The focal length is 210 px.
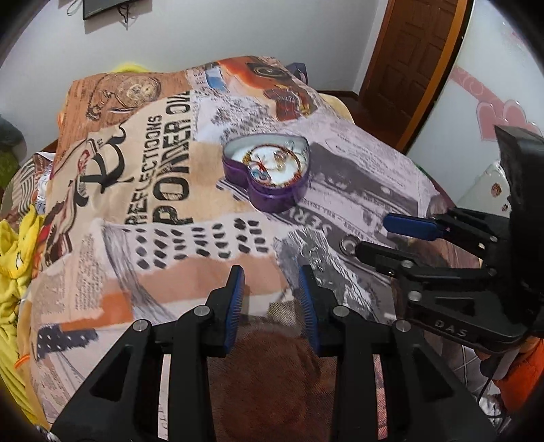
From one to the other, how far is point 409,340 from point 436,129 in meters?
1.279

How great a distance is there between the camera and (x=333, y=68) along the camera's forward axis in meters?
1.516

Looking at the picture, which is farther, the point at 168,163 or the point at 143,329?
the point at 168,163

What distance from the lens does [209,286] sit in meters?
0.139

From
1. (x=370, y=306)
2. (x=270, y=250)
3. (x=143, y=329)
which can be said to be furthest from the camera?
(x=270, y=250)

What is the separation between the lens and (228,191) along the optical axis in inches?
8.78

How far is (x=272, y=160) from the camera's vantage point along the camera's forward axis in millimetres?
226

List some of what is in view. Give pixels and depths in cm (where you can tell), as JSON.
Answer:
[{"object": "blanket", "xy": [153, 203], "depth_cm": 18.7}, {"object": "purple heart-shaped tin", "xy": [272, 201], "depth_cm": 20.0}, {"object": "dark ring", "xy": [348, 243]}, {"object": "wooden door", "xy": [408, 61]}]

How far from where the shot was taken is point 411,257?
0.115 m

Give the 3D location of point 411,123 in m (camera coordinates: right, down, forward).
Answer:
(0.806, -0.556, 0.929)

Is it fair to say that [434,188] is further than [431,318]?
Yes

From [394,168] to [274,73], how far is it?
52.6 centimetres

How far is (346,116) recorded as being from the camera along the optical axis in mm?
499

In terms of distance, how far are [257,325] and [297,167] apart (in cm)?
15.7

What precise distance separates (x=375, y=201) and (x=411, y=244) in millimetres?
65

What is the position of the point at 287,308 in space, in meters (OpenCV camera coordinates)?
(0.011, 0.069, 0.150)

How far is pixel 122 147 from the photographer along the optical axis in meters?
0.221

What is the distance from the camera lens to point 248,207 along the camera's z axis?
21.3 centimetres
